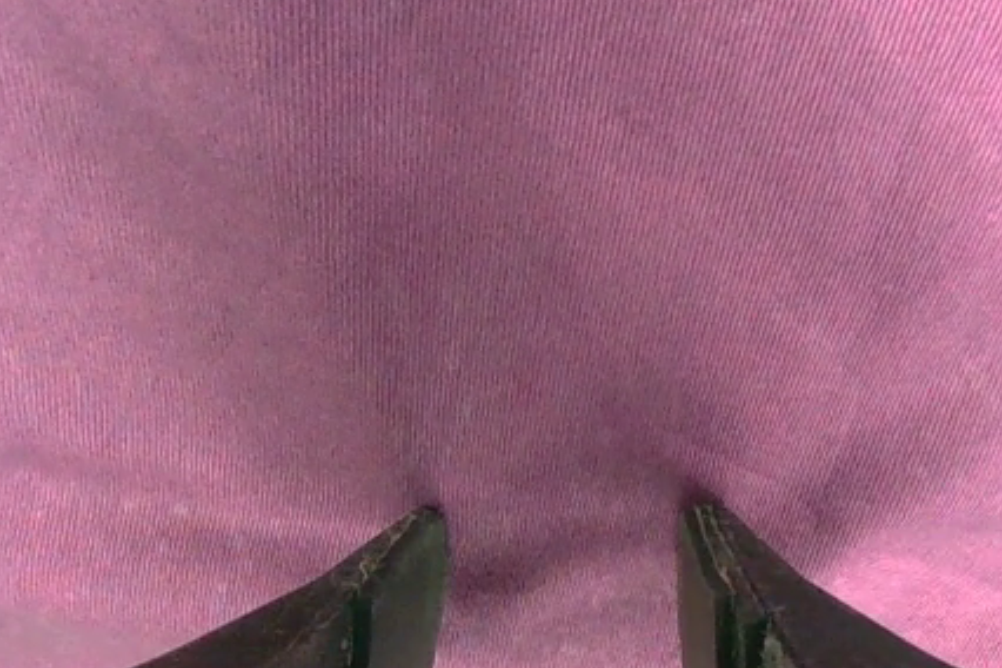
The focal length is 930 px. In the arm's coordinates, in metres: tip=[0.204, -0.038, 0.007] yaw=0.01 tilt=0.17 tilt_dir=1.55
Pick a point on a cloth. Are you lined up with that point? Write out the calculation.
Cloth: at (885, 196)
Where the gripper would land: (558, 519)
Gap right in the picture ≈ 0.040 m
Gap up in the picture ≈ 0.059 m
Picture right, in the arm's axes = (cos(yaw), sin(yaw)) = (cos(0.01), sin(0.01)) = (1.000, 0.010)
Picture up, in the arm's axes = (-sin(yaw), cos(yaw)) = (-0.010, 1.000)
Move = gap right × picture right + gap up × picture up = 0.040 × (1.000, 0.010) + 0.059 × (-0.010, 1.000) = (0.039, 0.059) m
New position = tip + move = (0.204, -0.038) + (0.039, 0.059) = (0.243, 0.021) m
Length of the move = √(0.039² + 0.059²) = 0.071 m
Lined up (within 0.02 m)? 0.071 ≥ 0.02, so no
